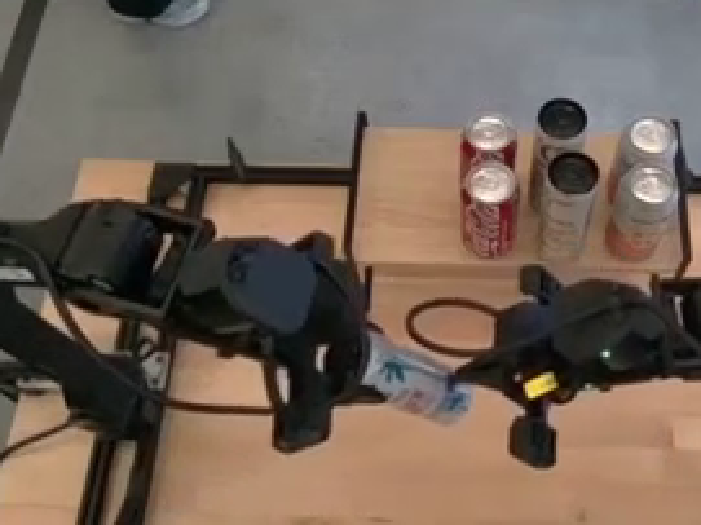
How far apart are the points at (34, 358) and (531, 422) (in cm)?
49.2
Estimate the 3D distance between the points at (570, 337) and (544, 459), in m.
0.131
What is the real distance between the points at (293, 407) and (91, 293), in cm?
16.8
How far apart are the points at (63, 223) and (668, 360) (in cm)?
44.5
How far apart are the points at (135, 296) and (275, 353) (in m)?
0.117
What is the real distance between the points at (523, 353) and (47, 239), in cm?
35.5
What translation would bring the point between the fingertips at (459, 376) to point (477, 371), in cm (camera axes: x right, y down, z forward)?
1.7, -0.6, -2.2
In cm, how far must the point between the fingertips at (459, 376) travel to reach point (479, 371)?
3.2
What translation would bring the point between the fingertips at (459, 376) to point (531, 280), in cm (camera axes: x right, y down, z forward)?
6.6, -8.9, -3.8
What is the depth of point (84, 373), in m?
0.873
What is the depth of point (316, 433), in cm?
61.4
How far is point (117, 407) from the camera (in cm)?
91.4
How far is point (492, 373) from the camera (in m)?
0.746
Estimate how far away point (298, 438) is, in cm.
61.9
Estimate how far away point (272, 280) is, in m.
0.540
